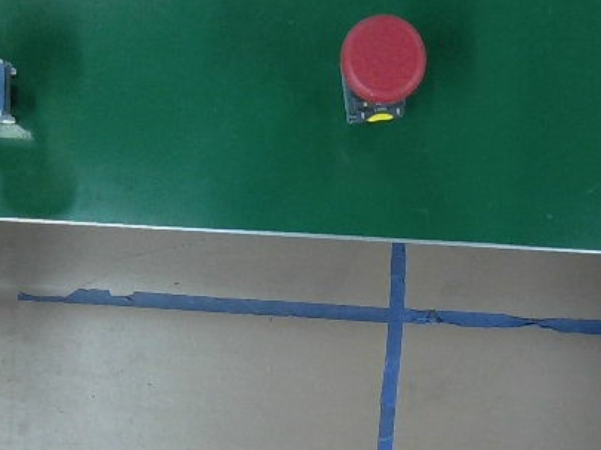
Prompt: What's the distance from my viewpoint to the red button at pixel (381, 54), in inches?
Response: Approx. 12.7 inches

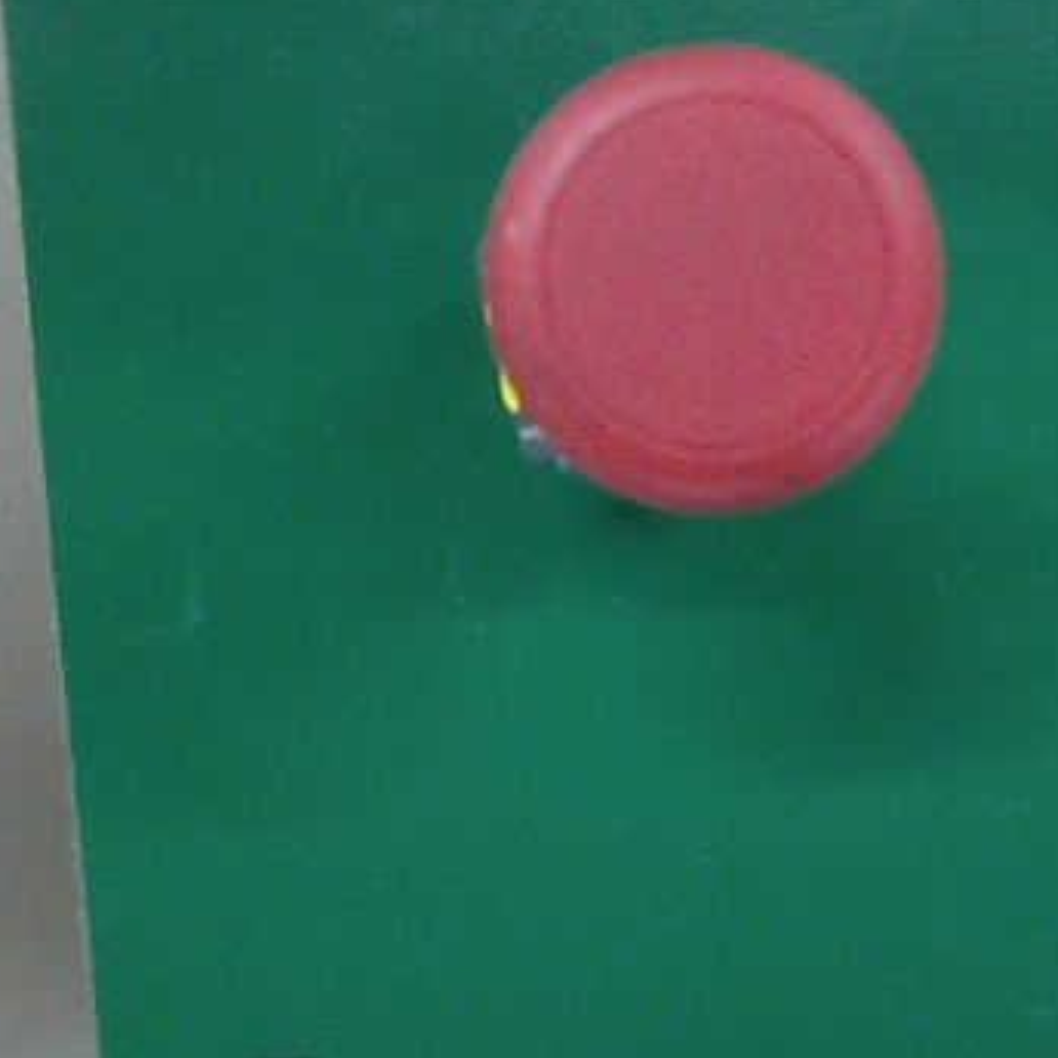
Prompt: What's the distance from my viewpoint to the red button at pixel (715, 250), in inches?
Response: Approx. 5.8 inches

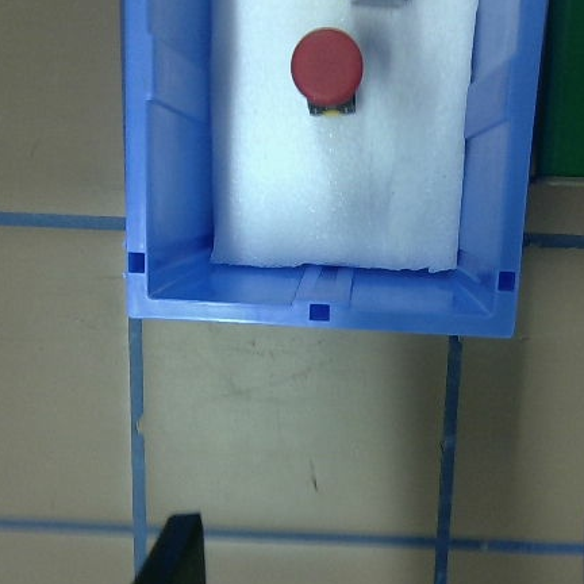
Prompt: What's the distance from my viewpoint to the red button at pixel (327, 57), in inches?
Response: Approx. 12.9 inches

